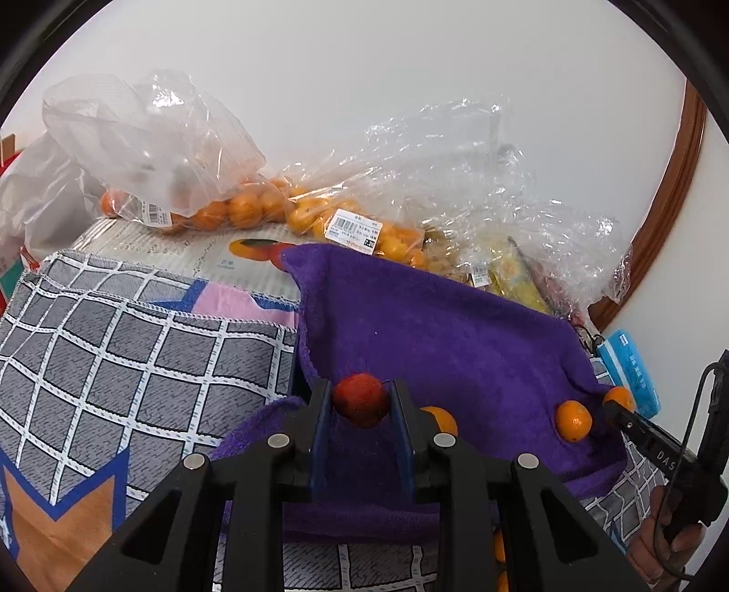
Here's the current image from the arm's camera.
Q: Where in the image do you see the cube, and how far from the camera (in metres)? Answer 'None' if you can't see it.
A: None
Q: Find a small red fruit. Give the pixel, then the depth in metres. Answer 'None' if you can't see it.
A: (360, 399), 0.109 m
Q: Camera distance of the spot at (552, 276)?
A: 0.317 m
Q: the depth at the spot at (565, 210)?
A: 0.258 m
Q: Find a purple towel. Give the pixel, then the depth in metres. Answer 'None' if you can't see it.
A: (447, 333), 0.253 m
